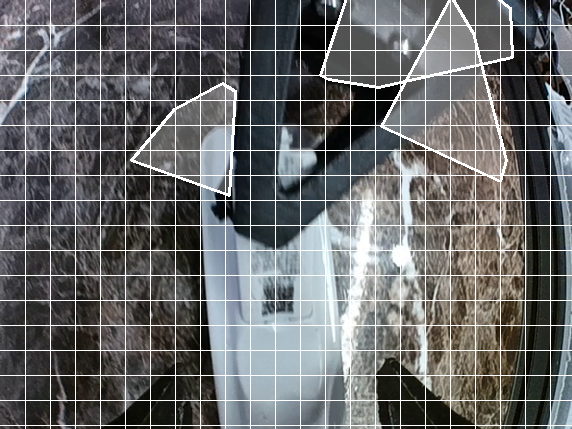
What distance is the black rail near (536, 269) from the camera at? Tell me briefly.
Roughly 0.150 m from the viewpoint.
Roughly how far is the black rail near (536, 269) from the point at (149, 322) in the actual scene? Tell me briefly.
Around 0.225 m.
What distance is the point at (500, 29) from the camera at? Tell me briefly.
Roughly 0.049 m.
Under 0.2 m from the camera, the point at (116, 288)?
Yes
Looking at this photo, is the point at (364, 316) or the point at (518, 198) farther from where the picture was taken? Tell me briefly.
The point at (518, 198).
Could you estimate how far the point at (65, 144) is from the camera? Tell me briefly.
0.125 m, roughly.
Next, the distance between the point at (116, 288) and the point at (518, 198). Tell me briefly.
Just about 0.236 m.
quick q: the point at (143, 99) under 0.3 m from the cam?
Yes
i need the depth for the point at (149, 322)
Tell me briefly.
It's 0.112 m away.
